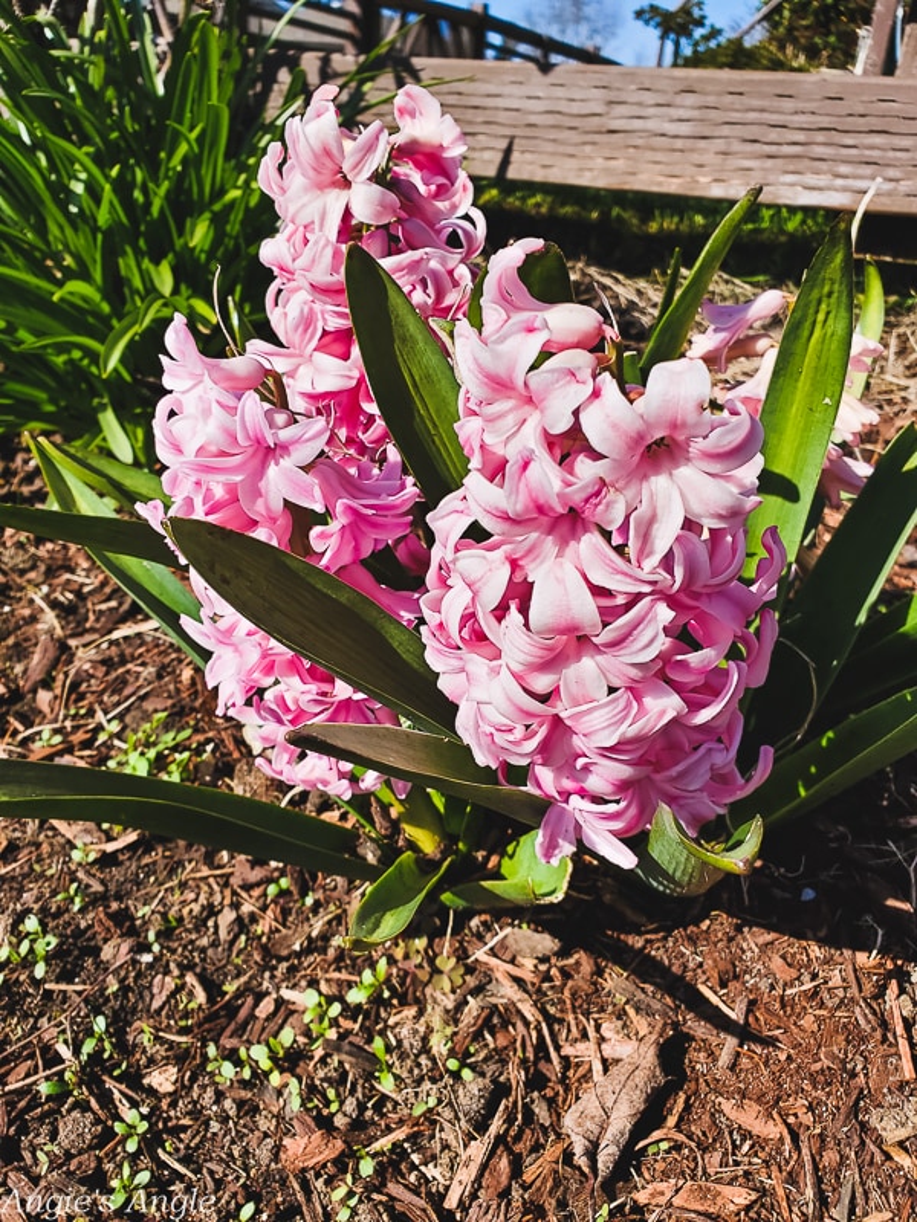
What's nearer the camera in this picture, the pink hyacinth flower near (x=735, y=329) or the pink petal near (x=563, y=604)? the pink petal
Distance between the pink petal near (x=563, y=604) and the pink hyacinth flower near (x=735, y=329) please 4.4 in
